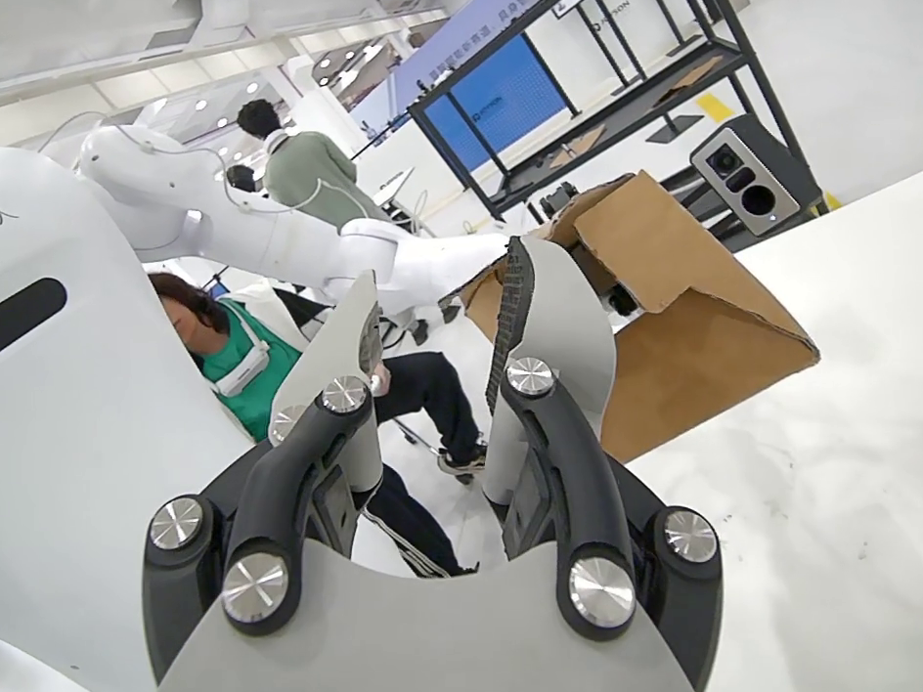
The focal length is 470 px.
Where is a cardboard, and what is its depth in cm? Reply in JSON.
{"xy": [714, 335], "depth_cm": 14.5}
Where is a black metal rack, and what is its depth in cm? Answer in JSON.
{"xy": [653, 99], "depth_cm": 134.6}
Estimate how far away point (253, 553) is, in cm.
6.6
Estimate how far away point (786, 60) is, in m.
2.473
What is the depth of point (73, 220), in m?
0.340
